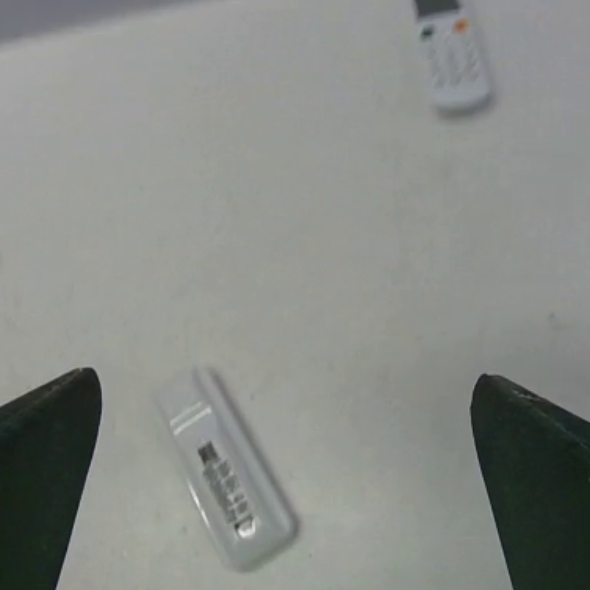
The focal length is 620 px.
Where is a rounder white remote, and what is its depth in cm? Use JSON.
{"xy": [457, 74], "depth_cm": 47.7}
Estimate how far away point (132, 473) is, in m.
0.416
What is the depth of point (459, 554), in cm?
35.6
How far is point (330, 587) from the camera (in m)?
0.363
